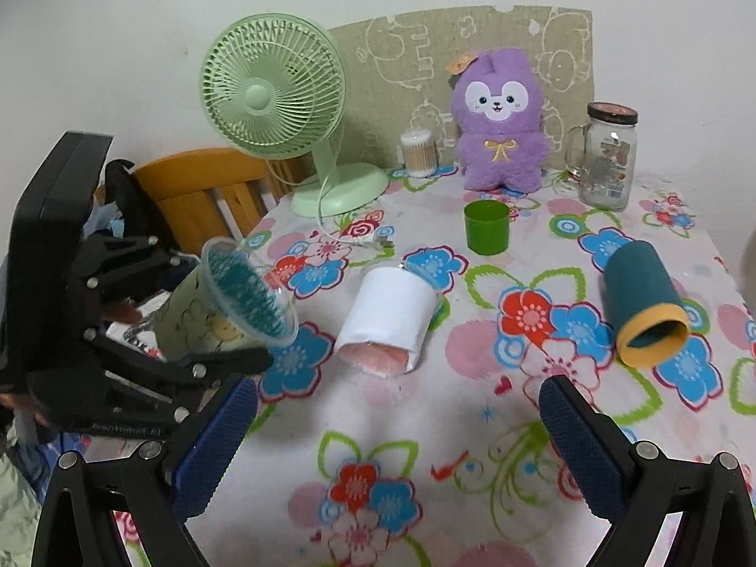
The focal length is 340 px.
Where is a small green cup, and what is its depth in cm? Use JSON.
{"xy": [487, 218], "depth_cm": 38.0}
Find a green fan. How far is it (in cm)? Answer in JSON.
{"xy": [273, 74], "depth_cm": 33.8}
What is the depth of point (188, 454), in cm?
6.3
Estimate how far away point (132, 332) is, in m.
0.489
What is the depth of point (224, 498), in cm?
20.3
